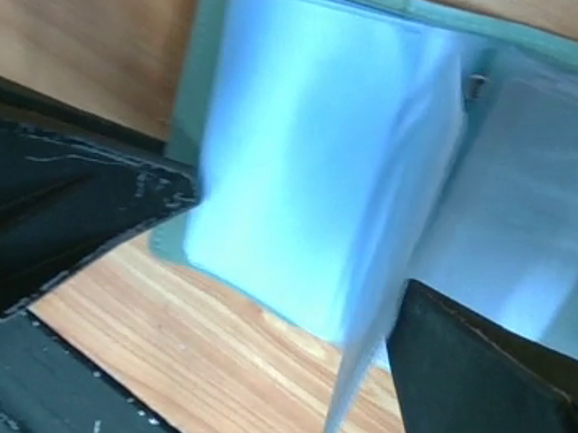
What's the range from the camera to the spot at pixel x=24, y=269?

18.7 centimeters

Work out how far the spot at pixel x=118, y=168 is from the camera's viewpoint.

18.8 centimeters

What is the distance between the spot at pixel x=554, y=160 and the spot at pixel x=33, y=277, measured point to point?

13.8 centimeters

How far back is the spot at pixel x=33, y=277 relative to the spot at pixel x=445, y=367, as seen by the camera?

6.8 centimeters

